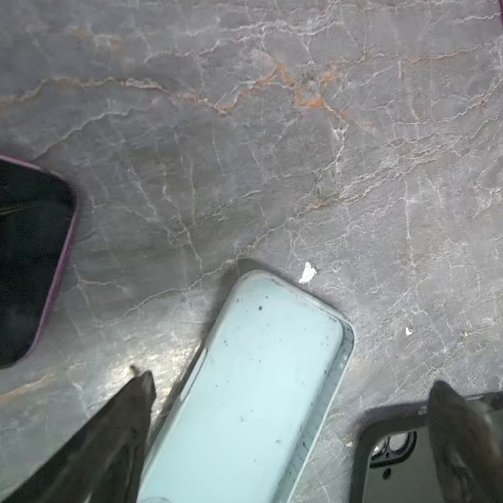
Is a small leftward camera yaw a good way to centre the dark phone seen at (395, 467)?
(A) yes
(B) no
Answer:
(B) no
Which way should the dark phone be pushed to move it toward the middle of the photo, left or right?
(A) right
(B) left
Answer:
(B) left
